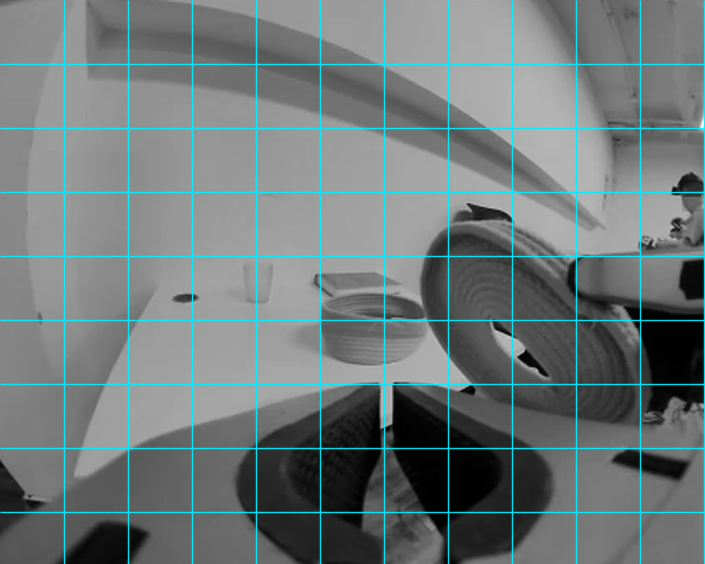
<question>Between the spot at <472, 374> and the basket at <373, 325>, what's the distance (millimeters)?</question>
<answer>208 millimeters</answer>
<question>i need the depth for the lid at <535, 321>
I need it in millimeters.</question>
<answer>148 millimeters</answer>
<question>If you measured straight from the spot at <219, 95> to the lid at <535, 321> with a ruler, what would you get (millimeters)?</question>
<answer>863 millimeters</answer>
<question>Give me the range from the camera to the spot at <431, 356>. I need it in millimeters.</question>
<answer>474 millimeters</answer>
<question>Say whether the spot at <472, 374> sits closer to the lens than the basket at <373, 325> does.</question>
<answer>Yes</answer>
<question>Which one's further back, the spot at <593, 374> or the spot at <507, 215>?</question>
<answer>The spot at <507, 215></answer>
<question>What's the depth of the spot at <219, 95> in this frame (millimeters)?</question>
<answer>562 millimeters</answer>
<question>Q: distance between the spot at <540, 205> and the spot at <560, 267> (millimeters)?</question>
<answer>2128 millimeters</answer>
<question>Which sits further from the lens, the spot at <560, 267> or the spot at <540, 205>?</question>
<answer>The spot at <540, 205></answer>
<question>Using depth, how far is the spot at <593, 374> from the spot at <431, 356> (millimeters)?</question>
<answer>367 millimeters</answer>
